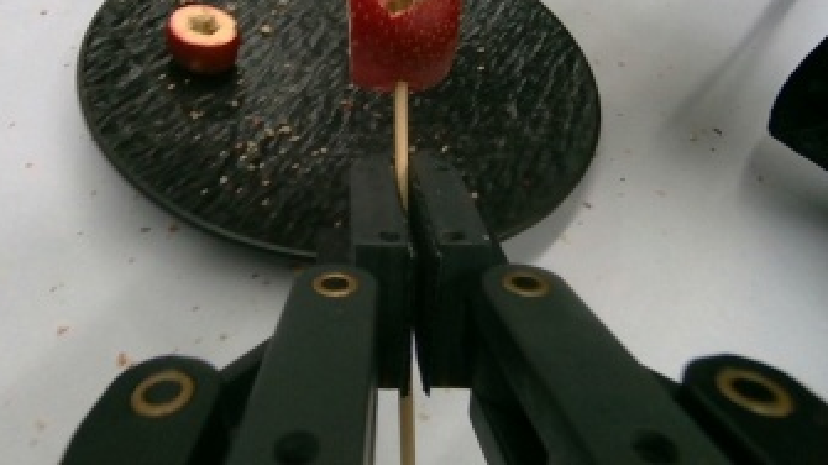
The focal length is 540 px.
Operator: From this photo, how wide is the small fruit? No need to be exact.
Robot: ~1 in
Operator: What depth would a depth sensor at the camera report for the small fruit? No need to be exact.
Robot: ~8 in
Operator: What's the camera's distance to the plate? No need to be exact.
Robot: ~8 in
